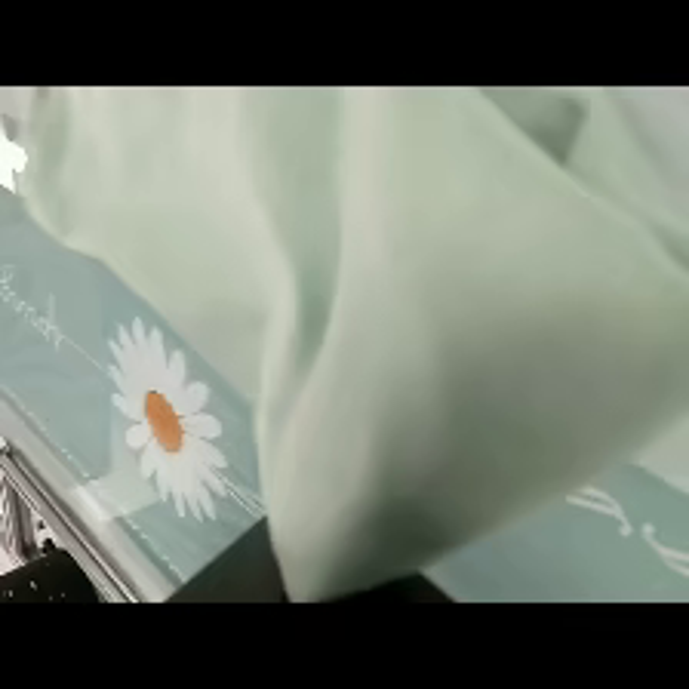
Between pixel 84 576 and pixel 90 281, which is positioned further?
pixel 84 576

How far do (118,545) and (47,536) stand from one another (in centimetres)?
13.4

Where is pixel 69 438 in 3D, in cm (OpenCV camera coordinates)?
(-18.5, 4.5, 56.6)

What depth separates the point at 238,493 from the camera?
15.12 inches

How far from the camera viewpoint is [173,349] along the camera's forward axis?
38.3cm

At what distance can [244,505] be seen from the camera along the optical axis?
0.383 m

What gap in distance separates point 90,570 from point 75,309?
23.0cm

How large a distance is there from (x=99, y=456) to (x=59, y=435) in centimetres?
7.0

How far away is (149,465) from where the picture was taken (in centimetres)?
46.6

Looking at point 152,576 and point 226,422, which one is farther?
point 152,576

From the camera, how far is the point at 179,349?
0.378 meters

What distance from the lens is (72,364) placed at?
20.20 inches

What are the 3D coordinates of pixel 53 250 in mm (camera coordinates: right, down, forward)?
(-161, -87, 464)

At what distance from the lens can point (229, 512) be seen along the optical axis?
40.0 cm

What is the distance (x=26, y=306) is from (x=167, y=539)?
8.45 inches

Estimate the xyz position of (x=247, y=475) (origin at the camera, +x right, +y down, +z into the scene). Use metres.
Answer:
(-0.027, 0.048, 0.368)

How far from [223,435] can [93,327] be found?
14.2 centimetres

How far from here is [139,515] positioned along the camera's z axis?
50.5cm

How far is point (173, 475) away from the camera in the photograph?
1.448ft
